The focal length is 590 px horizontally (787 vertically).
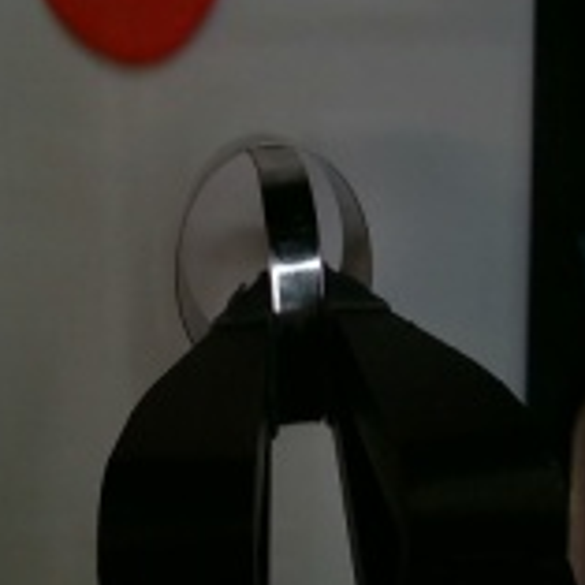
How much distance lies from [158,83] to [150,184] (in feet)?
0.11

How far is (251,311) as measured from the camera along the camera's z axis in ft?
0.38

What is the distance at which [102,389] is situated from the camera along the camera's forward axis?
9.96 inches

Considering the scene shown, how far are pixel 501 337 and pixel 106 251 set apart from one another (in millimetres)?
172

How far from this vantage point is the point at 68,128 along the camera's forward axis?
0.24m

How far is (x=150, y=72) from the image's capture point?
0.24 m

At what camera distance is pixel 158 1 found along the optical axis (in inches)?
9.39

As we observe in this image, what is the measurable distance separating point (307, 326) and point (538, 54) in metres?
0.18

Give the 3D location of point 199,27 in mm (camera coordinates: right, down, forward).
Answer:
(-40, -85, 241)

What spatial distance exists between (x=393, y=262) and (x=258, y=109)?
7.6 cm

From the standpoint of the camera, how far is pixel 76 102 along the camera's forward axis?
9.57 inches

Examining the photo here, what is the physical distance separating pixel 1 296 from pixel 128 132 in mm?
78

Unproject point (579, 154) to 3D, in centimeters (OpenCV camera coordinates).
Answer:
(12.3, -4.4, 25.2)

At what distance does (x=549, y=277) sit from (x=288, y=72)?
130 mm

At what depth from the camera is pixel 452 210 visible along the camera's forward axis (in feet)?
0.83

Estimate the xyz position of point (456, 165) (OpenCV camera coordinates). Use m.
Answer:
(0.070, -0.041, 0.251)

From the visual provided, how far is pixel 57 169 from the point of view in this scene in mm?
245

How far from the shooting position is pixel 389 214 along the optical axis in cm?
25.1
